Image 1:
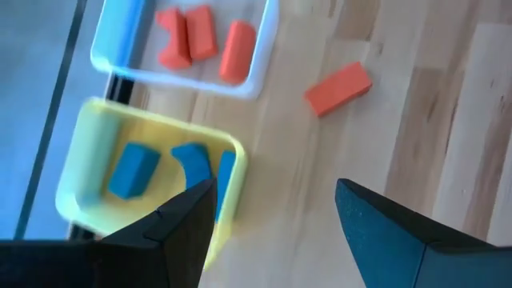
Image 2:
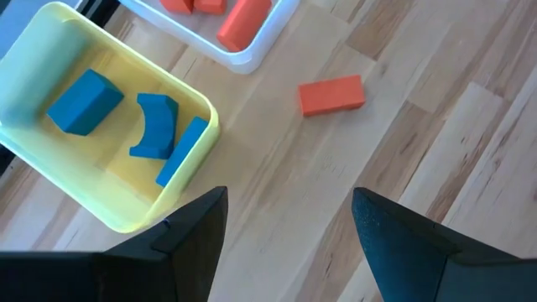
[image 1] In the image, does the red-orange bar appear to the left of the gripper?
No
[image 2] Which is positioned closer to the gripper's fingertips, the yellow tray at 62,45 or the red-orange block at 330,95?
red-orange block
